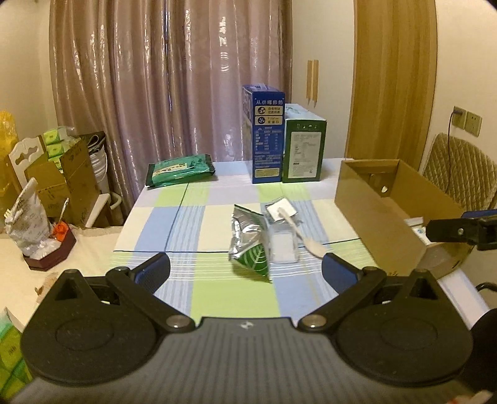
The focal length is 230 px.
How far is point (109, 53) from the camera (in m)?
1.150
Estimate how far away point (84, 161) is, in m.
1.093
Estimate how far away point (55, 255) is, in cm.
70.4
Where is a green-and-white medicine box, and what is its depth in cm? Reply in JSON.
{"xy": [304, 128], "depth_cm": 62.3}
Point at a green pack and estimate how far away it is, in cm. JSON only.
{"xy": [189, 168], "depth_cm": 69.7}
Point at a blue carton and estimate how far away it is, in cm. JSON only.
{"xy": [263, 101], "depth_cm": 58.0}
